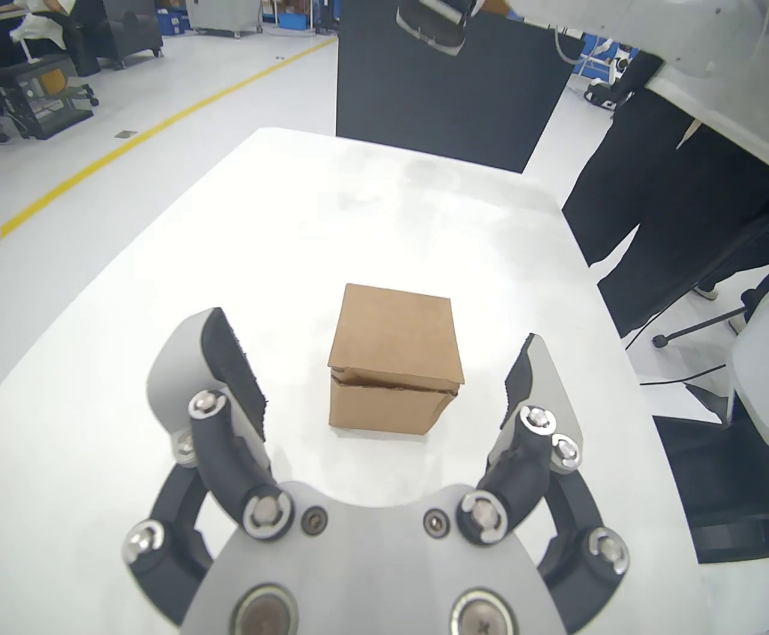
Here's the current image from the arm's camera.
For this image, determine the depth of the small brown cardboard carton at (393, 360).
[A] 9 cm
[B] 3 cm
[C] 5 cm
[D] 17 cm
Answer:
[D] 17 cm
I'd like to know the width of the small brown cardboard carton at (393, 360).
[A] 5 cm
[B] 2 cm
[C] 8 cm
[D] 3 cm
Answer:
[C] 8 cm
